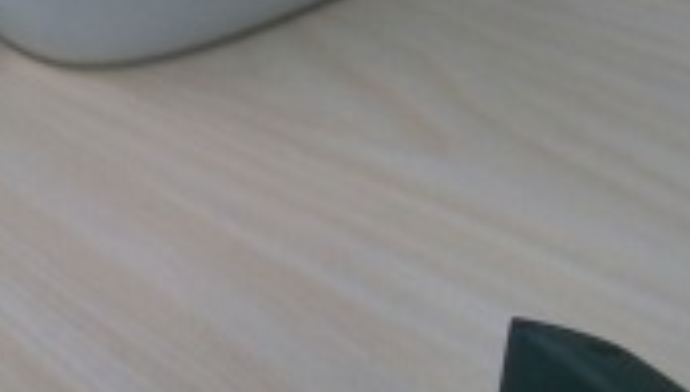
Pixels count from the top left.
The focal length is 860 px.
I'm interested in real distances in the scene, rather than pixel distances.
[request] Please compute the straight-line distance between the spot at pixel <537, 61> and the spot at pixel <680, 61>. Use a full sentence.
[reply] The distance from the spot at pixel <537, 61> to the spot at pixel <680, 61> is 33 millimeters.
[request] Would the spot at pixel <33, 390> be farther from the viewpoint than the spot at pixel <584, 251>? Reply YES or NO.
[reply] NO
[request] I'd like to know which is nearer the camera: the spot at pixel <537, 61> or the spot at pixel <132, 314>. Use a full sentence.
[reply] Between the spot at pixel <132, 314> and the spot at pixel <537, 61>, the nearer to the camera turns out to be the spot at pixel <132, 314>.
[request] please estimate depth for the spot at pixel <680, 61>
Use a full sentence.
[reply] The spot at pixel <680, 61> sits 241 millimeters from the camera.
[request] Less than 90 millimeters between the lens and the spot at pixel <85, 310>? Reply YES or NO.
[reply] NO
